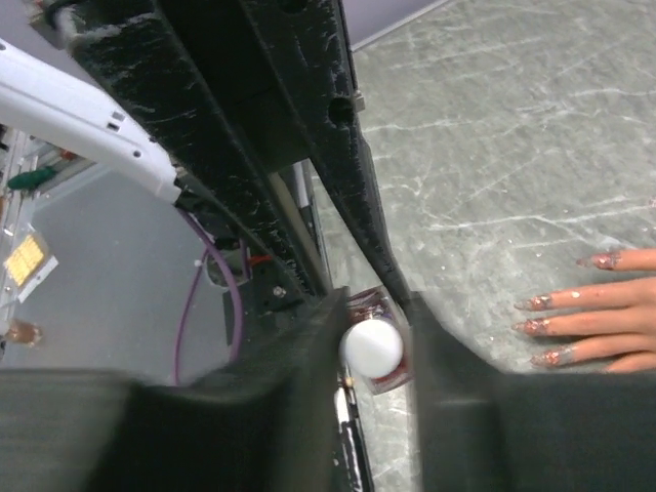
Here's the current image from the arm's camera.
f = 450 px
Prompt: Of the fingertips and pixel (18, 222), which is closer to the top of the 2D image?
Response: Pixel (18, 222).

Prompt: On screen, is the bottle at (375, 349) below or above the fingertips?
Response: Below.

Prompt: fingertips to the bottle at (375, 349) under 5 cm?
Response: Yes.

